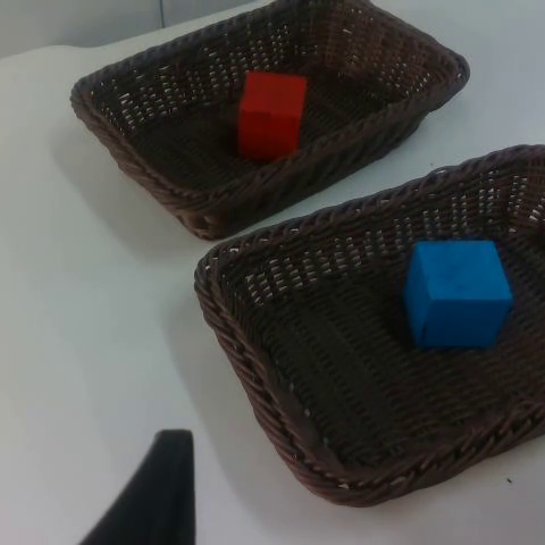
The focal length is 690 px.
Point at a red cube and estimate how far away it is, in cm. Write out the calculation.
Pixel: (273, 99)
Edges: (240, 112), (300, 121)
Apparent size = √((300 - 240)² + (121 - 112)²) = 61 px
Real size ≈ 4.8 cm
Depth = focal length × real size / apparent size = 690 × 4.8 / 61 = 54.3 cm
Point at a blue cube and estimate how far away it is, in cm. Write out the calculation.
Pixel: (457, 295)
Edges: (404, 294), (511, 294)
Apparent size = 511 - 404 = 107 px
Real size ≈ 6.9 cm
Depth = focal length × real size / apparent size = 690 × 6.9 / 107 = 44.5 cm
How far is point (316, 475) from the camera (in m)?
0.352
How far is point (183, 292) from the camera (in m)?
0.511
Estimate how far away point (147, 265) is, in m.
0.530
